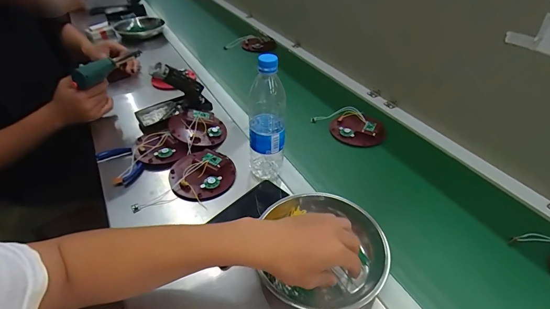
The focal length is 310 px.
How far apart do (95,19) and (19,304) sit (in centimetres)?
152.5

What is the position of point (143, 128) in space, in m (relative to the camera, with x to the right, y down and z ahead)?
(-0.299, -0.059, 0.709)

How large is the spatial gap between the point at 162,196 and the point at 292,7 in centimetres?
121.0

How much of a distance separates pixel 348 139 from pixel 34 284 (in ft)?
1.886

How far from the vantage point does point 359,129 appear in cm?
68.5

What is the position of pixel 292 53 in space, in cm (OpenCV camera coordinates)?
(6.0, -35.6, 109.8)

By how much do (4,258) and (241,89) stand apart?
1.096 meters

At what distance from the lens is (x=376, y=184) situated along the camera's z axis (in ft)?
3.281

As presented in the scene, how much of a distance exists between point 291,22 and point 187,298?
139.6 centimetres

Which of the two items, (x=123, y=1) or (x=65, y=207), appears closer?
(x=65, y=207)

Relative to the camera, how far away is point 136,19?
1.257 meters

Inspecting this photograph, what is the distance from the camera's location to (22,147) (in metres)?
0.757

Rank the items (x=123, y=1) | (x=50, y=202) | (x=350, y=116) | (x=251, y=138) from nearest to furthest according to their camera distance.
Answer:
(x=251, y=138) < (x=350, y=116) < (x=50, y=202) < (x=123, y=1)

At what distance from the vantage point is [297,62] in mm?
1154

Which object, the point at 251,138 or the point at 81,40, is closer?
the point at 251,138

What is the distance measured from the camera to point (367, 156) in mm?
949

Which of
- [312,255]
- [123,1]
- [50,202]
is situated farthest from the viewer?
[123,1]

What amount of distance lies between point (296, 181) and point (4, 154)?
71.6 centimetres

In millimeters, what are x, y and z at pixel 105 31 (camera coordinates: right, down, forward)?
(-658, -478, 1204)

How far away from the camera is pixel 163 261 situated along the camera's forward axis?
366 millimetres

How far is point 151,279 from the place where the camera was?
0.370 meters

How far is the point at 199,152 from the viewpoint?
62.9 cm

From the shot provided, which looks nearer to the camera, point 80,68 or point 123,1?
point 80,68
